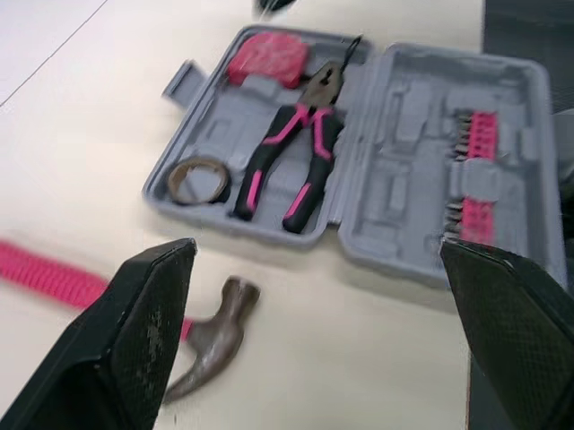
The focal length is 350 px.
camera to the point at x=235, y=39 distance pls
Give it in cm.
30.6cm

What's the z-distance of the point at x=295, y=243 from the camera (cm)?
20.5cm

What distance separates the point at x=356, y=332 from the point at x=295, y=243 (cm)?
6.0cm

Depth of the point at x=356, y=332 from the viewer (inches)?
7.6in

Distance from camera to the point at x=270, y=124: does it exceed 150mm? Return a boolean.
true

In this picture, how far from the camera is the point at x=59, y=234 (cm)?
22.8cm

